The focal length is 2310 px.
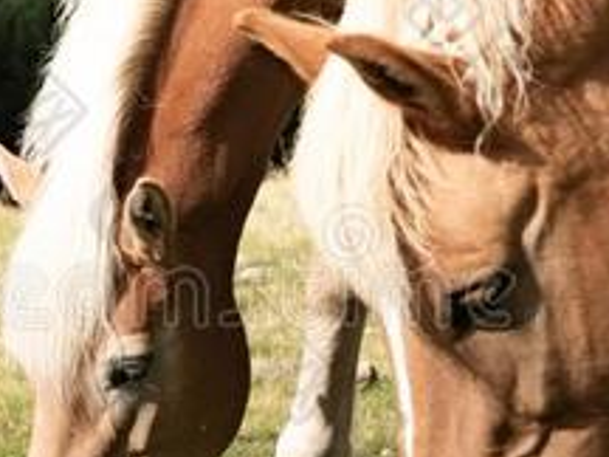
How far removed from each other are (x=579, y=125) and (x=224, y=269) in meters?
3.01

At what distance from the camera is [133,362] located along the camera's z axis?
298 inches

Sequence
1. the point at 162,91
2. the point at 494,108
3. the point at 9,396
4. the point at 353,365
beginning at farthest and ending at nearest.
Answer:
1. the point at 9,396
2. the point at 353,365
3. the point at 162,91
4. the point at 494,108

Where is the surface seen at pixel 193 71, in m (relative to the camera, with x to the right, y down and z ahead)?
(-0.35, -0.49, 7.20)

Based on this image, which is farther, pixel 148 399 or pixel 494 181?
pixel 148 399

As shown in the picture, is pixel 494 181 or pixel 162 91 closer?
pixel 494 181

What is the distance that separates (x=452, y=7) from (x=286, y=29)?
36 cm

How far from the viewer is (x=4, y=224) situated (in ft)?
63.6

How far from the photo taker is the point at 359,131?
473 cm

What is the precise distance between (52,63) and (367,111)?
3.02 metres

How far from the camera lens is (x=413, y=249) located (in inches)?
186

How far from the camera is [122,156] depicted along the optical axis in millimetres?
7266

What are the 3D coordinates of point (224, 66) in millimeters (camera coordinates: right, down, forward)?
(-250, -504, 7191)

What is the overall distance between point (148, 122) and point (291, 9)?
61cm

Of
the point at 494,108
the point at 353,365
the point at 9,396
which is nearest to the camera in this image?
the point at 494,108

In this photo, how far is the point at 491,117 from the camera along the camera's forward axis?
183 inches

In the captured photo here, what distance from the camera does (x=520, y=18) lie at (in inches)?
183

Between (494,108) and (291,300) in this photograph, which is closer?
(494,108)

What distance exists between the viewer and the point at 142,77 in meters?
7.22

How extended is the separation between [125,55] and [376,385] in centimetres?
592

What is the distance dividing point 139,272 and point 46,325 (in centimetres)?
35

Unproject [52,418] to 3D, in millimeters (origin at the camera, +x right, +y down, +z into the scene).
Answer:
(-836, 631, 7617)

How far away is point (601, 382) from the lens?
188 inches
